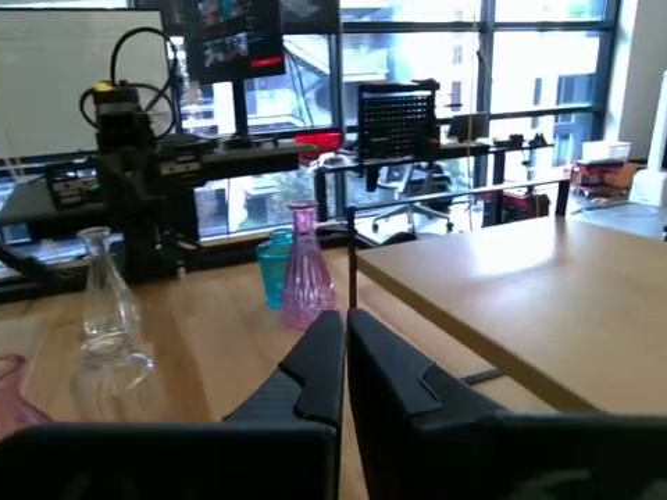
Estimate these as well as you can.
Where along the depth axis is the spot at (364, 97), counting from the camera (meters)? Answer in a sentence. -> The spot at (364, 97) appears at a camera distance of 2.39 m.
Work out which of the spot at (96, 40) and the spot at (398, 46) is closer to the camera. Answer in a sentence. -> Between the spot at (96, 40) and the spot at (398, 46), the lens is nearest to the spot at (96, 40).
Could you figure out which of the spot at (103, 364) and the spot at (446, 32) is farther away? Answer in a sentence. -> Of the spot at (103, 364) and the spot at (446, 32), the one with the larger depth is the spot at (446, 32).
